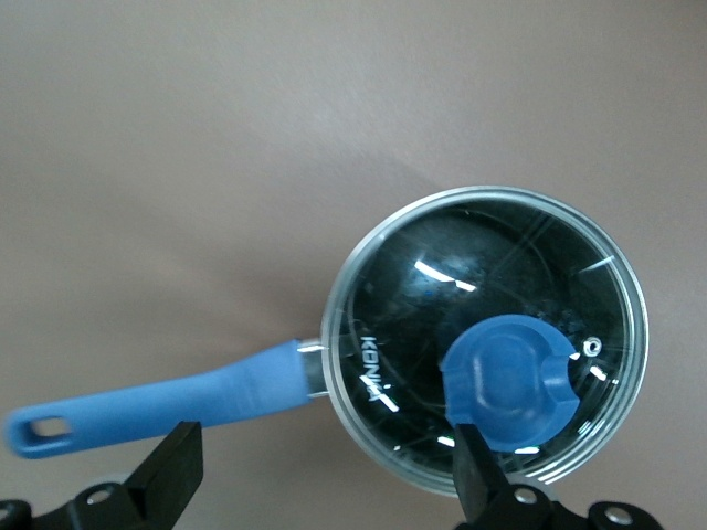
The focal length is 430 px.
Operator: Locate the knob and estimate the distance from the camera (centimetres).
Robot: [509, 380], 19.0 cm
